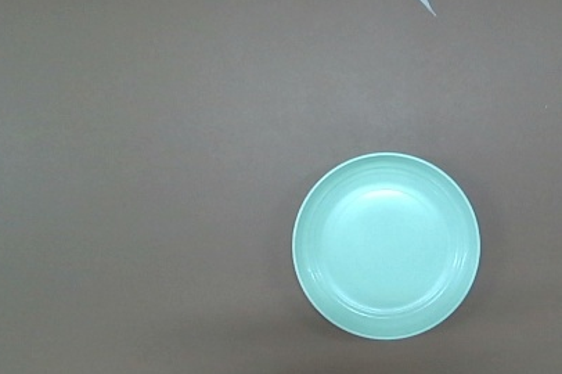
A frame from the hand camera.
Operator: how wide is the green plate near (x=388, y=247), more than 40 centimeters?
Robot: No.
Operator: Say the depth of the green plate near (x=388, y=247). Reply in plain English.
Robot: Measured from the camera, the green plate near (x=388, y=247) is 58.4 centimeters away.
